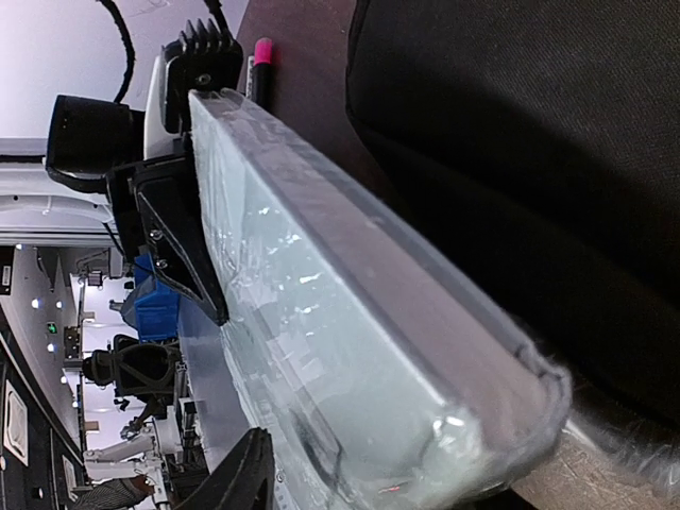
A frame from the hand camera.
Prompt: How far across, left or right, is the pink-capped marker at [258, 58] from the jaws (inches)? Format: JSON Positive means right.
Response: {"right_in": -3.8}

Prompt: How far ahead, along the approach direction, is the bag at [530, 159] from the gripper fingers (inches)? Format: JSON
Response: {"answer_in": 0.7}

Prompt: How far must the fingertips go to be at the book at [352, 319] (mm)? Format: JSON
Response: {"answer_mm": 52}

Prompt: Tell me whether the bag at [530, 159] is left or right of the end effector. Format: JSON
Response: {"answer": "right"}

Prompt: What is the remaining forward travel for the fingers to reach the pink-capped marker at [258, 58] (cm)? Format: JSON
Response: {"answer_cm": 33.9}

